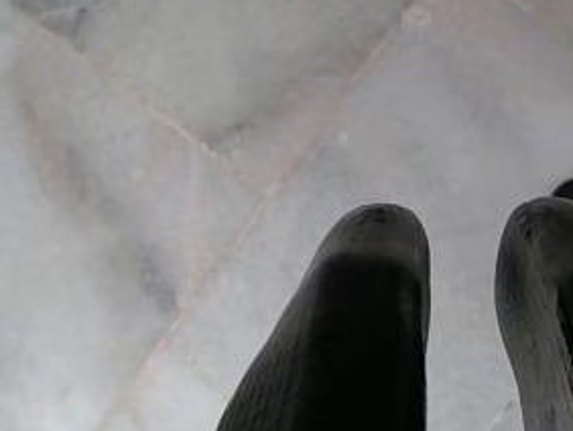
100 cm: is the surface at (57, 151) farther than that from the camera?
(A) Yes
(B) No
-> (B) No
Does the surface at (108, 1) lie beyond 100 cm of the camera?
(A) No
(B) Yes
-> (A) No
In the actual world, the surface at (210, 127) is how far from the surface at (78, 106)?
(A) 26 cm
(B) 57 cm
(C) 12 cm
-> (C) 12 cm
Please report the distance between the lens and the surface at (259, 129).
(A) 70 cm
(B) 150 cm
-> (A) 70 cm
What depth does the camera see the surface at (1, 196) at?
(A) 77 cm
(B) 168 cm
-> (A) 77 cm
